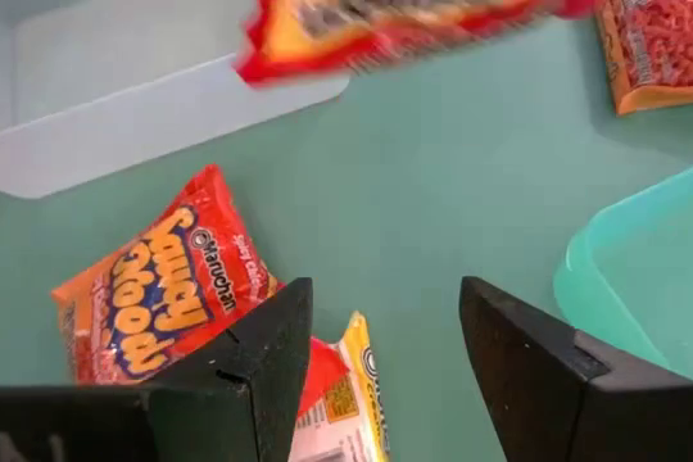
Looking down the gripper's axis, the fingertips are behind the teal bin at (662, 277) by 9.9 cm.
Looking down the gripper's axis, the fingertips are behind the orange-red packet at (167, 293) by 7.4 cm.
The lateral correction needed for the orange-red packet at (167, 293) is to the left.
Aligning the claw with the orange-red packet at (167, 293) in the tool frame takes 9.8 cm to the left and 3.8 cm down.
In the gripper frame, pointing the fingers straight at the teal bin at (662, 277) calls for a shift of 15.0 cm to the right and 4.3 cm down.
